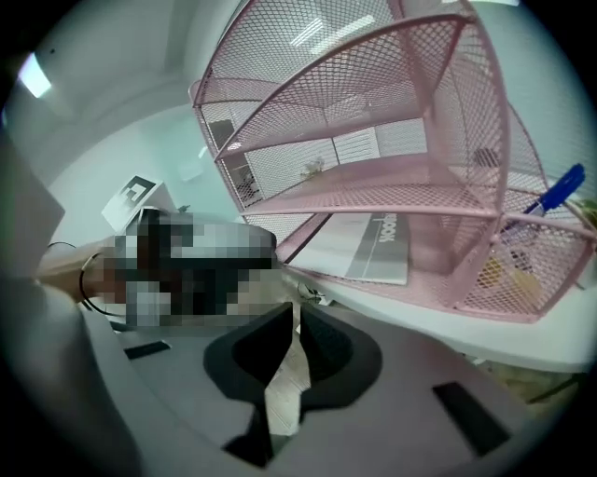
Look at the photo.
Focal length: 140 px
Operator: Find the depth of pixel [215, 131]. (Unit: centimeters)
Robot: 162.6 centimeters
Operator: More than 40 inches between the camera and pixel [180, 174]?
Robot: yes
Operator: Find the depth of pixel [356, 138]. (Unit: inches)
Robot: 20.7 inches
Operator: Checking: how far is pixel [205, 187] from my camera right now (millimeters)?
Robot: 1616 millimeters
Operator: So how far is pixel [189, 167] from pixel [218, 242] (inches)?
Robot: 82.4 inches
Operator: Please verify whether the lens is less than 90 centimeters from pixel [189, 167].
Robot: no
